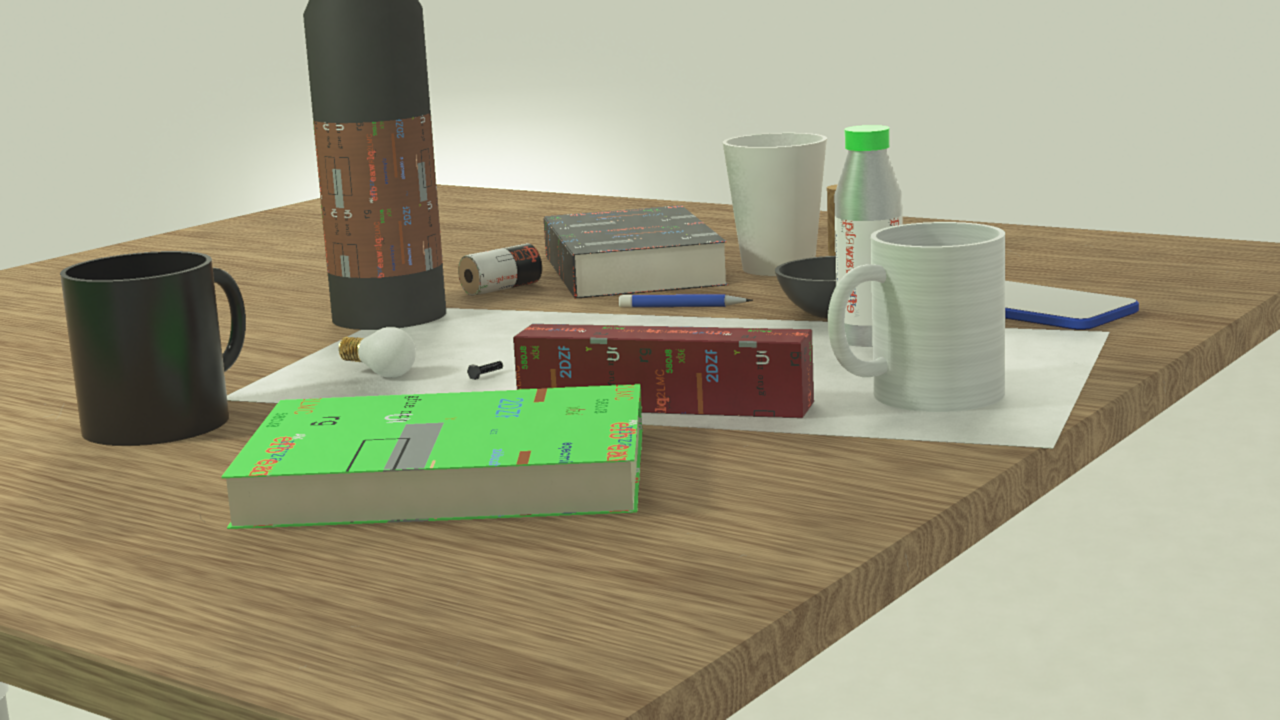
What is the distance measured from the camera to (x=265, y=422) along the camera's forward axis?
1.038 m

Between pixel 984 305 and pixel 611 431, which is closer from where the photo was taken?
pixel 611 431

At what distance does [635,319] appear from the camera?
4.469ft

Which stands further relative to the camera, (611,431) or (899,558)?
(611,431)

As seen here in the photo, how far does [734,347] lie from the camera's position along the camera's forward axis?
1.091m

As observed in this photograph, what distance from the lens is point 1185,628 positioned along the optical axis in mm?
3037

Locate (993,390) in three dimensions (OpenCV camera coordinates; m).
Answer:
(0.212, 0.018, 1.099)

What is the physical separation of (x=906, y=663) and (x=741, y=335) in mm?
1958

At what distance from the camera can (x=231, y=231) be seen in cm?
181.9

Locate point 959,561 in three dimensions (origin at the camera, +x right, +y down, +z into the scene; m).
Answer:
(0.590, 0.372, 3.382)

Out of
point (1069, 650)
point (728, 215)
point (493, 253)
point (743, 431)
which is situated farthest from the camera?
point (1069, 650)

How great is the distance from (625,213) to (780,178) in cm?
18.9

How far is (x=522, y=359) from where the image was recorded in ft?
3.716

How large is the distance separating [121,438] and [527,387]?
9.73 inches

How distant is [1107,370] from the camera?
1162 millimetres

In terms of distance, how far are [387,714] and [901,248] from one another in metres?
0.478

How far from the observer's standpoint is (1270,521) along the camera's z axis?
3.503 metres
